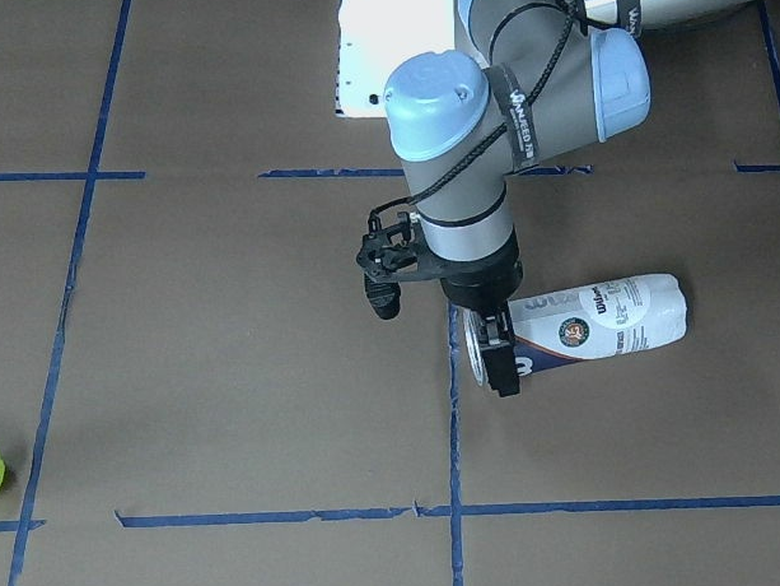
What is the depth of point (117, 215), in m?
0.955
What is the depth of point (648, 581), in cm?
81.4
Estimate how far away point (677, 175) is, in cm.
100.7
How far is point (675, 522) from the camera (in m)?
0.839
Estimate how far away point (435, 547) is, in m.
0.815
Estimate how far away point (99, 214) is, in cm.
95.4
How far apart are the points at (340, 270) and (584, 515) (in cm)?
36.6
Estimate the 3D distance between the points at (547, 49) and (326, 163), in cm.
41.7
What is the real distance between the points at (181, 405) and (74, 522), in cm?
14.4
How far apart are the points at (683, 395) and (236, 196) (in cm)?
53.3
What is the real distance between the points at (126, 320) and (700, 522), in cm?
61.2
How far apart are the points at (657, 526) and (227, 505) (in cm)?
40.8
